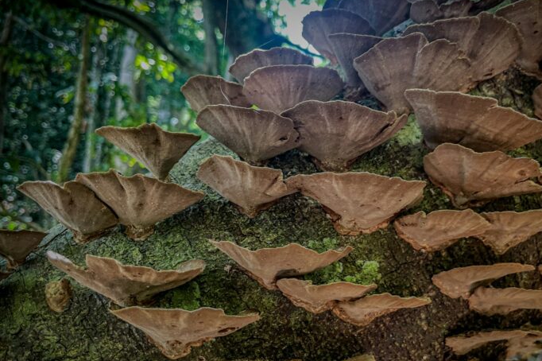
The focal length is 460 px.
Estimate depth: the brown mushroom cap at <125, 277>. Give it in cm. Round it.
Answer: 27 centimetres
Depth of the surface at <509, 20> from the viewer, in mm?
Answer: 354 millimetres
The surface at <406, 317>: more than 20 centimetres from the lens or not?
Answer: yes
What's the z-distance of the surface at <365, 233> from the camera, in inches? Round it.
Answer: 13 inches
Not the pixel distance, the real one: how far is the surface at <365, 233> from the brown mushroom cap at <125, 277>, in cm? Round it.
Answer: 16 centimetres
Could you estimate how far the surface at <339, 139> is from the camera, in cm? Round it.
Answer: 32 centimetres
